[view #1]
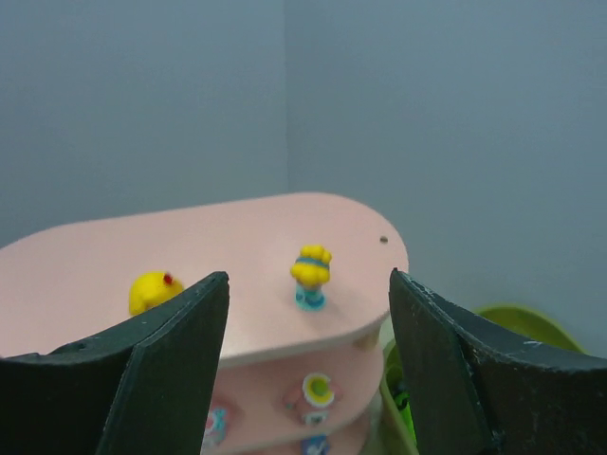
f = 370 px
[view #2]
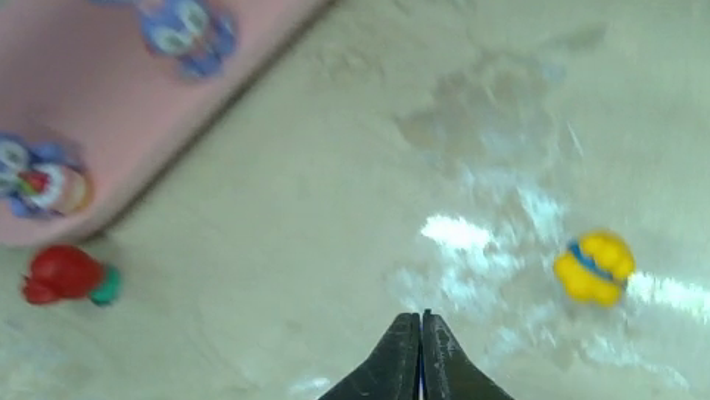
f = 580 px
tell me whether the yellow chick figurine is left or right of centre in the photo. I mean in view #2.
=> right
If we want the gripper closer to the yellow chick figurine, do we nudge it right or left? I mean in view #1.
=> left
